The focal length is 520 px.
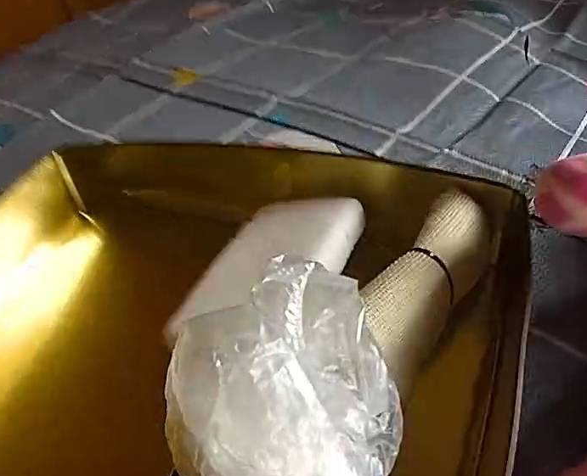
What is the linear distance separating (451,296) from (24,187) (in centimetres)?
24.6

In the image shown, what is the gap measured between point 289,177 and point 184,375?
180mm

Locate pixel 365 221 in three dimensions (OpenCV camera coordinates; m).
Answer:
(0.035, -0.008, 0.257)

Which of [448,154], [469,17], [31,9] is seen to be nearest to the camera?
[448,154]

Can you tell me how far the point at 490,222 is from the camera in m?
0.222

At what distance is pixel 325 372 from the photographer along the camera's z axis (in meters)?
0.097

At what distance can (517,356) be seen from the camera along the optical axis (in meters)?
0.155

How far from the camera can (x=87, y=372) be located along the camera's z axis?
0.760 feet

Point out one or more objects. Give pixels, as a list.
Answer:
- crumpled clear plastic bag (283, 393)

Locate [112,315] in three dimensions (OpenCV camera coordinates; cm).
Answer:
(-9.4, 3.8, 25.7)

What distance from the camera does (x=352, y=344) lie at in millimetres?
102

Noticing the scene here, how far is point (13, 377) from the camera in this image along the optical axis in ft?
0.772

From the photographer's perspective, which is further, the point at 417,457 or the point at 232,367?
the point at 417,457

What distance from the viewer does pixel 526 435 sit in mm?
184

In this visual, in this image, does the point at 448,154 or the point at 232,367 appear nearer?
the point at 232,367

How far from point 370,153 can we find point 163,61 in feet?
0.888

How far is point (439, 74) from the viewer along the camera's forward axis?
40.1 centimetres

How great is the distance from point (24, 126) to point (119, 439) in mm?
375
